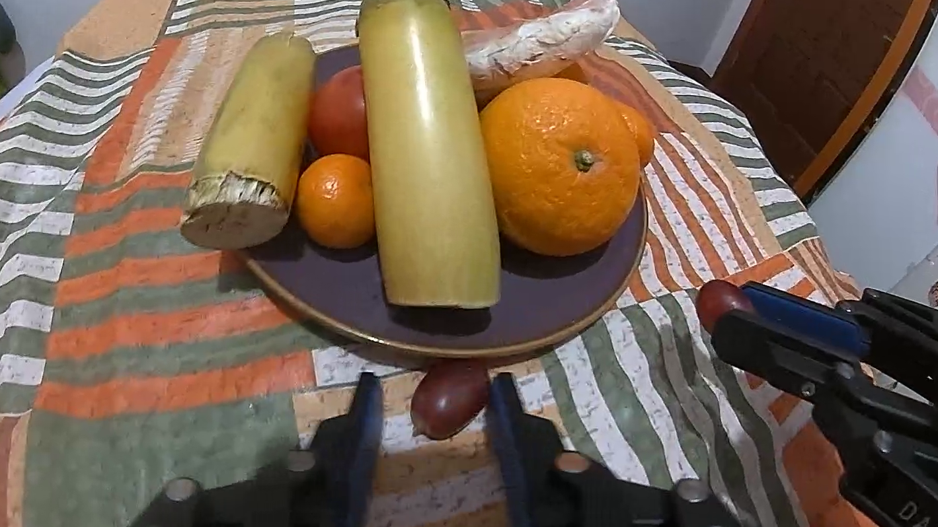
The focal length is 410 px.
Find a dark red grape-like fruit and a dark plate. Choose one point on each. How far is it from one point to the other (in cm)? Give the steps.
Dark red grape-like fruit: pixel (447, 395), depth ~ 11.9 cm
Dark plate: pixel (365, 306), depth ~ 13.7 cm
Gap across the image ~ 3.8 cm
Depth gap = 13.7 - 11.9 = 1.8 cm
Straight-line distance = sqrt(gap across the image**2 + depth gap**2) = sqrt(3.8**2 + 1.8**2) = 4.2 cm
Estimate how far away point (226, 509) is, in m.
0.066
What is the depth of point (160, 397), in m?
0.116
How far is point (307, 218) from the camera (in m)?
0.138
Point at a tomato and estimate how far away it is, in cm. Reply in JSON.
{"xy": [342, 111], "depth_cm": 14.4}
